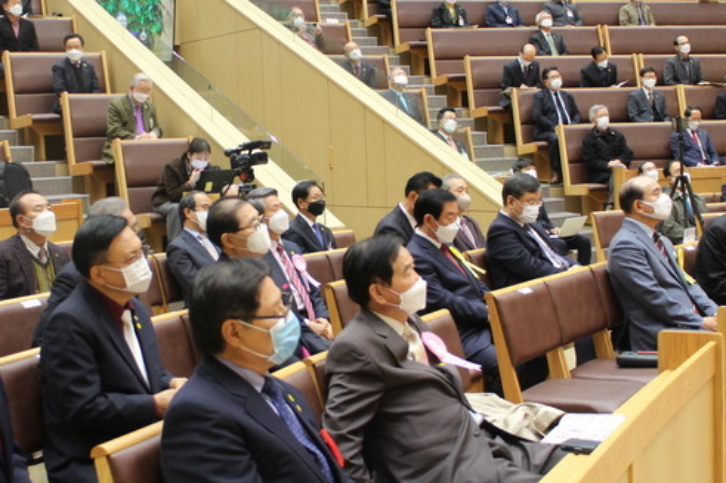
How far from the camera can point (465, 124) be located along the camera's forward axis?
9498 millimetres

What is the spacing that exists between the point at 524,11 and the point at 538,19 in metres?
1.04

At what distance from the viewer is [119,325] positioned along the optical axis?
2705 millimetres

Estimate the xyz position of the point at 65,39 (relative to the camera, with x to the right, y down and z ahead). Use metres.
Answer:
(-2.31, -1.58, 8.25)

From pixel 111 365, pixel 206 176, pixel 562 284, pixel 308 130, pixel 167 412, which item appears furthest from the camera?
pixel 308 130

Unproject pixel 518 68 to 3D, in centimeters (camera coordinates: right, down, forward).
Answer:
(136, -153, 978)

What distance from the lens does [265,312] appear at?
206cm

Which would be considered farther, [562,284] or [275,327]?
[562,284]

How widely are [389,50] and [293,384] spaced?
849 centimetres

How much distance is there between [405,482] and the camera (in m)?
2.47

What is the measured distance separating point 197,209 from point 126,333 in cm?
204

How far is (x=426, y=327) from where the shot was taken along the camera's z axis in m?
3.17

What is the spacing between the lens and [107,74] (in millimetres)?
8106

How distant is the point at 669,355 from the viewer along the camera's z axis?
3134mm

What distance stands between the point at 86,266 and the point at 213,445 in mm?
905

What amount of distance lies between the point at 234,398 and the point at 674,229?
563cm

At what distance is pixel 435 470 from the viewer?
2.45 metres

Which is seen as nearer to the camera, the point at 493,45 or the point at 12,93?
the point at 12,93

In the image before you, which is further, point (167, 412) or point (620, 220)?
point (620, 220)

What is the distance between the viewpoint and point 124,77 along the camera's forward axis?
318 inches

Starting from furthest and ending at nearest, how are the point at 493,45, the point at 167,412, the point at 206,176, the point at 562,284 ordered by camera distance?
the point at 493,45, the point at 206,176, the point at 562,284, the point at 167,412

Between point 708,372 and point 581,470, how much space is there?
1317mm

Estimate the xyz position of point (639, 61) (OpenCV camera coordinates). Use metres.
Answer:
(2.55, -1.68, 10.39)
